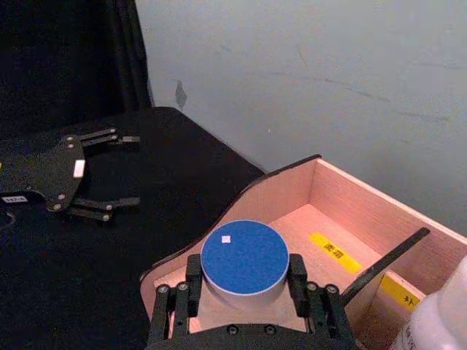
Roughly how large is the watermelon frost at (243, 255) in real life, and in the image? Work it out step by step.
True size ≈ 4.6 cm
Edges: (237, 220), (254, 308)
Size in the image = √((254 - 237)² + (308 - 220)²) = 90 px
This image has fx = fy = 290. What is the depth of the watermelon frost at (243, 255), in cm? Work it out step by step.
Distance from the camera = focal length × true size / size in the image = 290 × 4.6 / 90 = 14.8 cm
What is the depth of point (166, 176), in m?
0.50
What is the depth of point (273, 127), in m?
0.45
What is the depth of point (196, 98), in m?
0.65
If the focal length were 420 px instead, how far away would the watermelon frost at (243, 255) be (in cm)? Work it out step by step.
Distance from the camera = focal length × true size / size in the image = 420 × 4.6 / 90 = 21.5 cm
